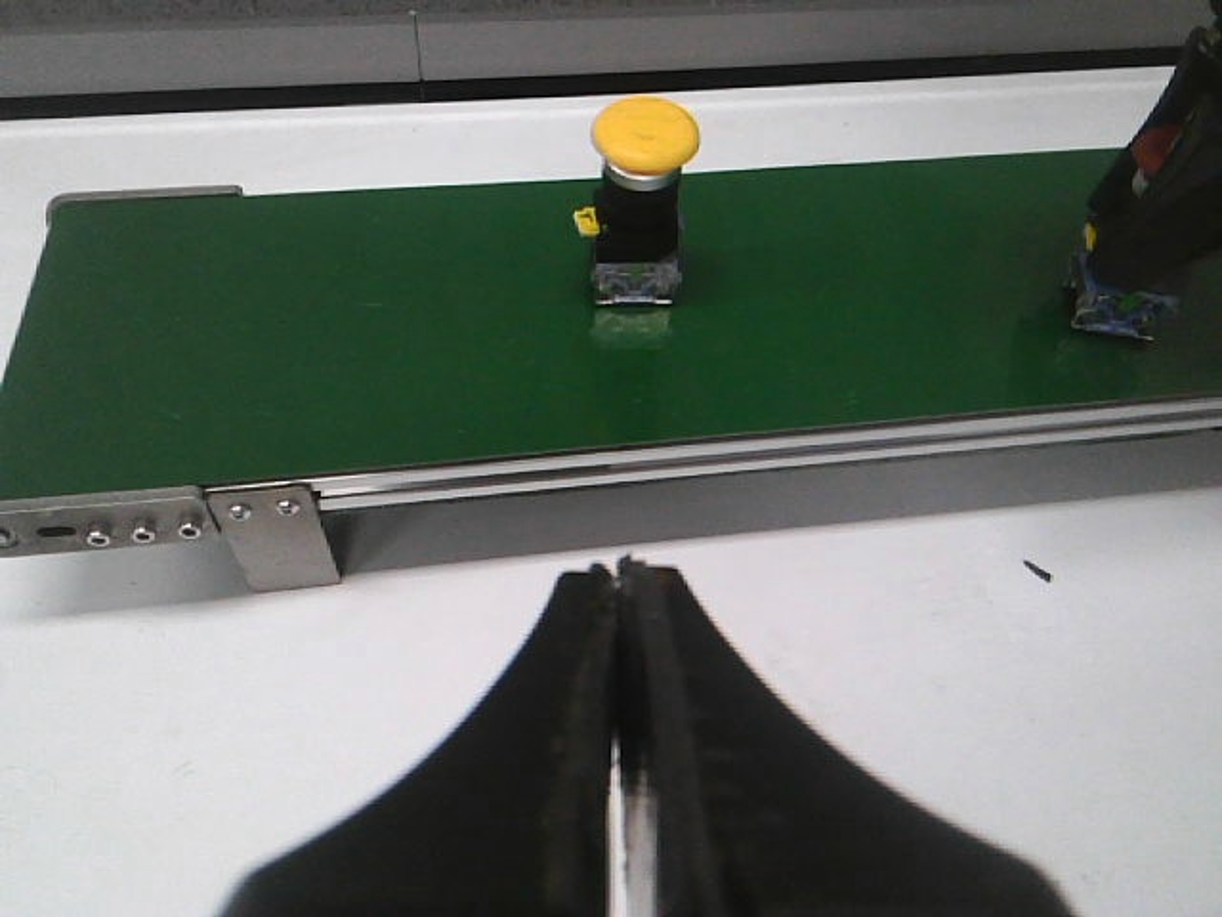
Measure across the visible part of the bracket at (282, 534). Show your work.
Physical size ≈ 3.5 cm
Edges: (232, 550), (321, 522)
Apparent size = sqrt((321 - 232)^2 + (550 - 522)^2) = 93 px
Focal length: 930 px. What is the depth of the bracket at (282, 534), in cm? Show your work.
Distance = focal length * physical size / apparent size = 930 * 3.5 / 93 = 35.0 cm
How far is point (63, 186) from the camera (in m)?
0.51
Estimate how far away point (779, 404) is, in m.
0.35
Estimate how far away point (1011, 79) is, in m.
0.62
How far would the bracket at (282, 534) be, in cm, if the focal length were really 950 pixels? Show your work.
Distance = focal length * physical size / apparent size = 950 * 3.5 / 93 = 35.8 cm
